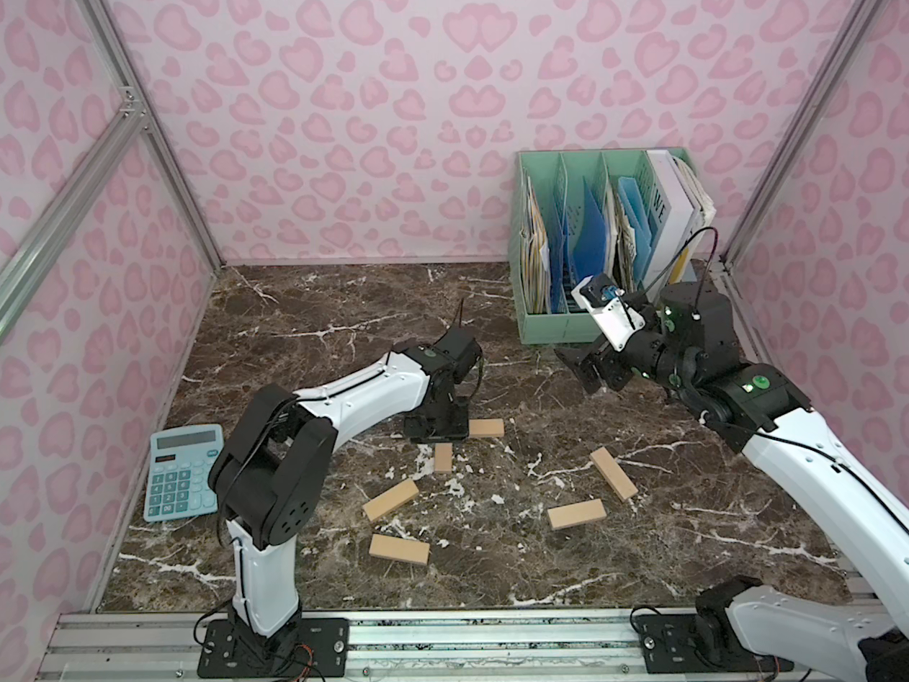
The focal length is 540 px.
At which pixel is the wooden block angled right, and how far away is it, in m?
(620, 480), 0.892 m
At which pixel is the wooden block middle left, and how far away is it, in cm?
(384, 503), 87.9 cm
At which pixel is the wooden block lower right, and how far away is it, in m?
(588, 511), 0.869 m
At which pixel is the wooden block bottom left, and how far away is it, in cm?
(396, 547), 83.0 cm
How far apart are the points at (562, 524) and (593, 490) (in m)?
0.085
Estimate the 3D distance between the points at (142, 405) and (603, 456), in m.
0.842
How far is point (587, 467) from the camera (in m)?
0.922
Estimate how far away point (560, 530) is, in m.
0.853
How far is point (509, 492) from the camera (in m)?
0.895
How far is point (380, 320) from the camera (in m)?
1.133
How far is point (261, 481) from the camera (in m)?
0.504
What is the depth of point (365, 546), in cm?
83.7
